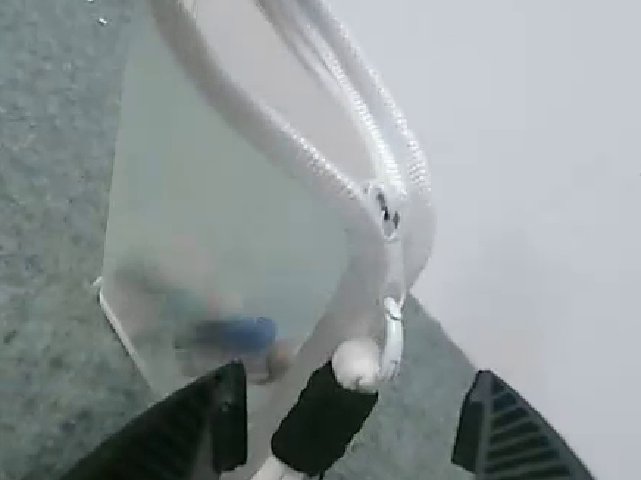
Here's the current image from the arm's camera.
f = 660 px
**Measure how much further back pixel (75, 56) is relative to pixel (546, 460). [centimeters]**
35.9 centimeters.

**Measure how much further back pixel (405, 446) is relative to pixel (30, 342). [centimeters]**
8.5 centimeters.

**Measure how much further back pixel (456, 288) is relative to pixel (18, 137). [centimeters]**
11.4 centimeters.

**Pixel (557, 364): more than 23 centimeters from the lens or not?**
Yes.

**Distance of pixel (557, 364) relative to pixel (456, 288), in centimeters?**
8.5 centimeters.

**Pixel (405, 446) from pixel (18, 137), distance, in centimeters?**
27.7 centimeters.

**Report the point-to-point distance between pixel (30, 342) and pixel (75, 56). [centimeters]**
25.0 centimeters.

